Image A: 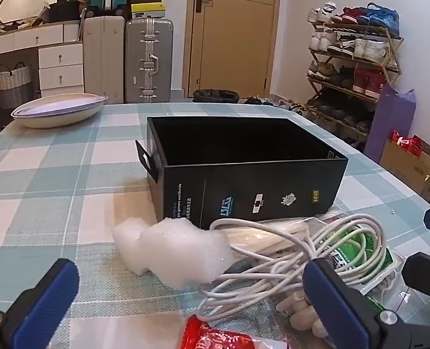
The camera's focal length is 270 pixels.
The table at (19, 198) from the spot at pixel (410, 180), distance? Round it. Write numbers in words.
One hundred forty-one centimetres.
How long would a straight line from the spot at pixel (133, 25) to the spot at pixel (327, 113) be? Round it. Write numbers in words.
One hundred forty-eight centimetres.
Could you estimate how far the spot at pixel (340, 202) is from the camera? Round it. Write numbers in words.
Thirty-one centimetres.
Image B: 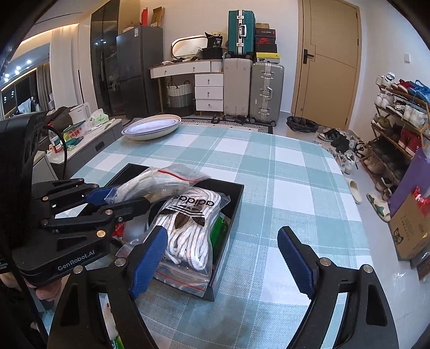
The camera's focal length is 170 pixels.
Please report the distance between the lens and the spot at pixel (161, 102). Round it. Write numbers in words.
Two hundred five centimetres.
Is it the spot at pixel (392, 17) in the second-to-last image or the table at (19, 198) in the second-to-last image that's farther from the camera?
The spot at pixel (392, 17) in the second-to-last image.
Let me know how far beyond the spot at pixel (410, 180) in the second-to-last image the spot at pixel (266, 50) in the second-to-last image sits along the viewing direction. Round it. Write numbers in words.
One hundred forty-eight centimetres.
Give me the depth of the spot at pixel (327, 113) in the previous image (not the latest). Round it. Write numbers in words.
One hundred sixty-nine centimetres.
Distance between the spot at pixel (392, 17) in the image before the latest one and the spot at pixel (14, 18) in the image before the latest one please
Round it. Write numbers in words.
Two hundred seventy-eight centimetres.
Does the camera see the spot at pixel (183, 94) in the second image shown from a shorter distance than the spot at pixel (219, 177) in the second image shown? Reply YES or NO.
NO.
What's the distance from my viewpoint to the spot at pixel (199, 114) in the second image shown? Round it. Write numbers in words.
One hundred ninety-nine centimetres.
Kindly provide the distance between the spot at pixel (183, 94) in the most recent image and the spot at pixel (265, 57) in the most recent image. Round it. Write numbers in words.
One hundred nine centimetres.
